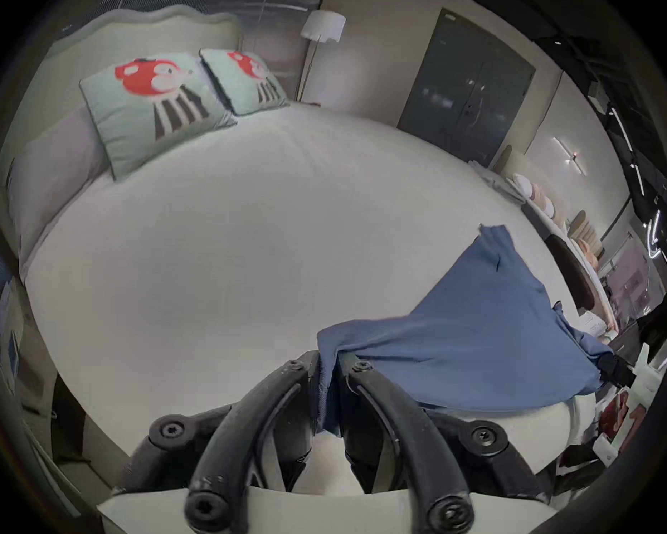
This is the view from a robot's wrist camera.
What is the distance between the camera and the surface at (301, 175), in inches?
13.5 inches.
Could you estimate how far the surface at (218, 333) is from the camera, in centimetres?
15.1 centimetres.
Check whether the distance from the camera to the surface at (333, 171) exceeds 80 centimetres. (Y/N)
N.
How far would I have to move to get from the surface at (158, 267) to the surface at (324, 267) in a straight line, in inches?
7.5 inches.
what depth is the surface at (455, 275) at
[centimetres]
25.3 centimetres.
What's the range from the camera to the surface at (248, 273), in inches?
7.7 inches.
